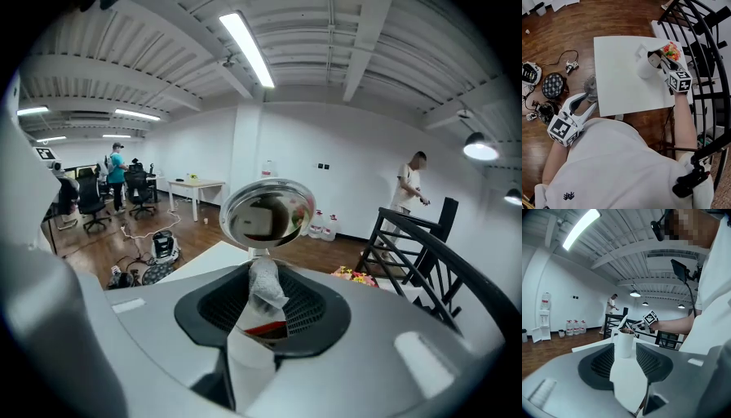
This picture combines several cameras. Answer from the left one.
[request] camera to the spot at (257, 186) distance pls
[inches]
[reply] 5.0
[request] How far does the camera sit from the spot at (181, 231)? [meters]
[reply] 1.933
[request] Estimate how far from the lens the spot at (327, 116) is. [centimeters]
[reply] 182.0
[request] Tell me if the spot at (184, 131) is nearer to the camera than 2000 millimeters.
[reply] nope
